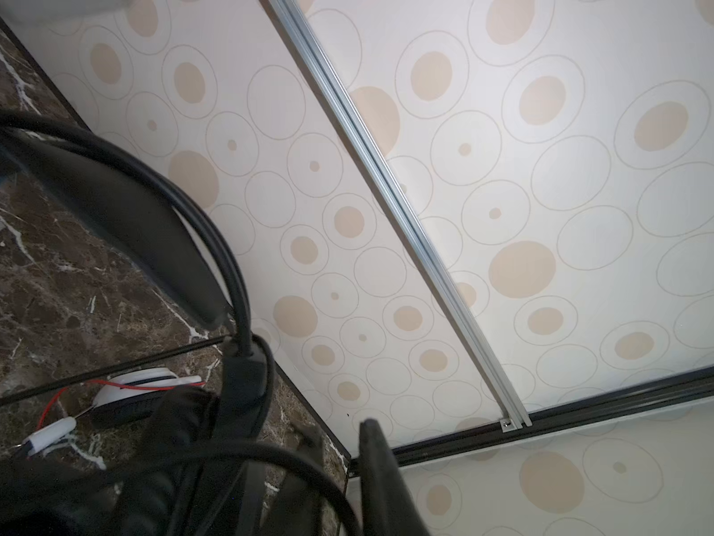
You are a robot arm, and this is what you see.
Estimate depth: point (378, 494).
Around 0.066 m
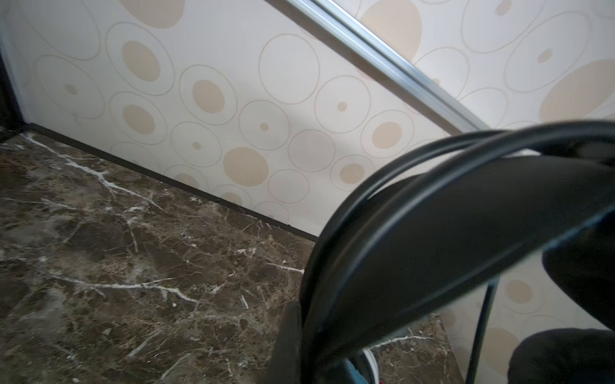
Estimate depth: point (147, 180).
Around 0.463 m
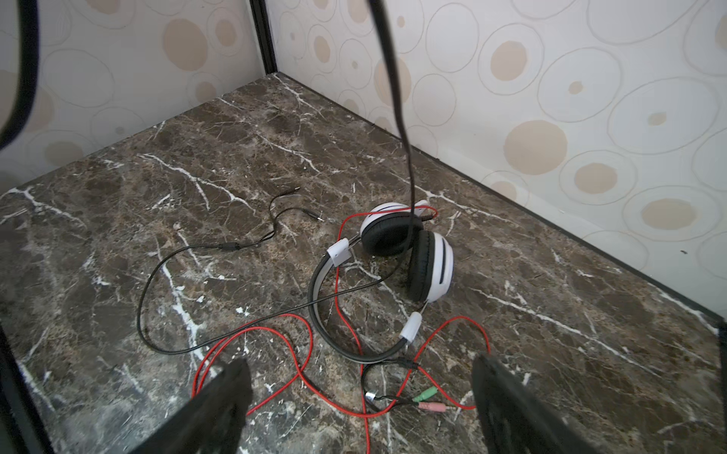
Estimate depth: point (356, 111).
Around 0.715 m
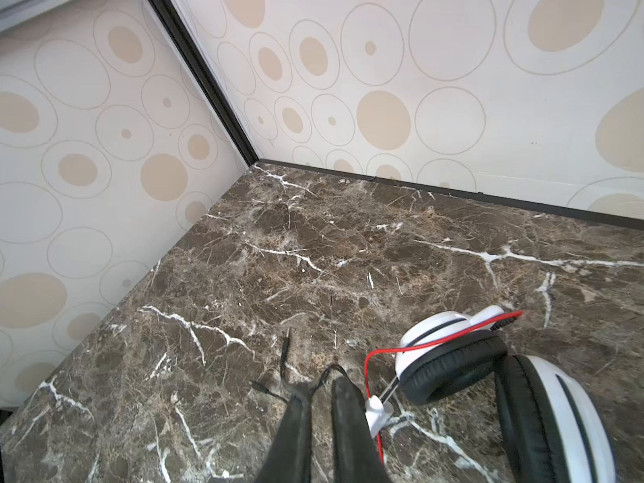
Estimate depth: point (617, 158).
Around 0.326 m
